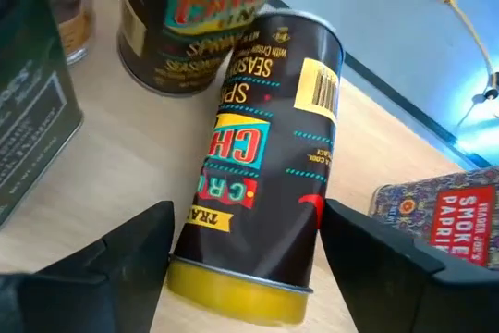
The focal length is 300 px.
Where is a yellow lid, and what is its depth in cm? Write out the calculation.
Pixel: (247, 301)
Edges: (167, 279), (304, 315)
Size in the image = √((304 − 167)² + (315 − 279)²) = 142 px
Real size ≈ 4.4 cm
Depth = focal length × real size ÷ size in the image = 300 × 4.4 ÷ 142 = 9.3 cm
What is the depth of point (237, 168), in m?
0.096
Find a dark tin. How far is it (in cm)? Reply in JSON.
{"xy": [255, 212], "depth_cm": 9.2}
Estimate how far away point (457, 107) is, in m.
1.617
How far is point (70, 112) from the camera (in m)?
0.106
